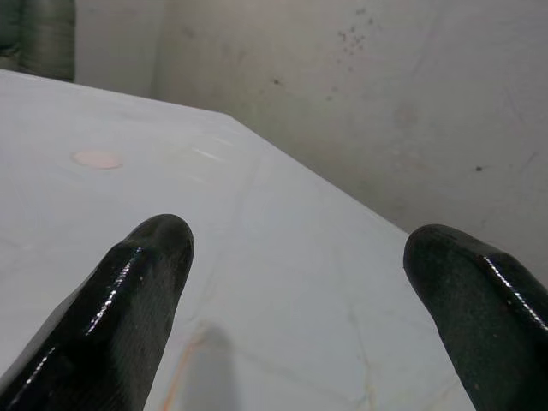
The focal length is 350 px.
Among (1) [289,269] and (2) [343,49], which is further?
(2) [343,49]

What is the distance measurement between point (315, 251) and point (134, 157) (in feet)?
0.809

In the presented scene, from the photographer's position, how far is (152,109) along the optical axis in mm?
692

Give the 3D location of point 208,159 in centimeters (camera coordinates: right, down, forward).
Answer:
(-10.0, -6.8, 50.3)

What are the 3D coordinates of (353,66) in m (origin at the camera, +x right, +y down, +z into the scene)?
(0.172, -0.321, 0.791)

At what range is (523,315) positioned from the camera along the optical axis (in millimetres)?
62

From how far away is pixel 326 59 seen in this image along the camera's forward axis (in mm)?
824

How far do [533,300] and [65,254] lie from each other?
0.246 meters

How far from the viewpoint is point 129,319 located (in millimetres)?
63

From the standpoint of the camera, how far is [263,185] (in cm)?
47.8

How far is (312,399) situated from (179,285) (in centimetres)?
12.8

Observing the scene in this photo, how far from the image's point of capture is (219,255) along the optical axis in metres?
0.279

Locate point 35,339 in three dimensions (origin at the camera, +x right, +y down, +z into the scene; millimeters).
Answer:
(-41, 22, 58)

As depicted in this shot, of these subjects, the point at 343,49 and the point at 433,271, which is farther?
the point at 343,49

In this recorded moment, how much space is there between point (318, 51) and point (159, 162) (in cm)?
57.1

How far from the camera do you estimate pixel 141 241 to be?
77 mm

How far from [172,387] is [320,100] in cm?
76.9

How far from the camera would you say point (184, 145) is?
20.67 inches

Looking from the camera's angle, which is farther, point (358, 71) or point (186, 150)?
point (358, 71)

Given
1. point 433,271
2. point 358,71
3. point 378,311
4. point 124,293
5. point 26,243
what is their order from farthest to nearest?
point 358,71 → point 378,311 → point 26,243 → point 433,271 → point 124,293

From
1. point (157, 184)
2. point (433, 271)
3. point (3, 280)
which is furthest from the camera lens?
point (157, 184)

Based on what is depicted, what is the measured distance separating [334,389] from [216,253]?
0.136 meters

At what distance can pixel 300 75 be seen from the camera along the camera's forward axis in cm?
86.6
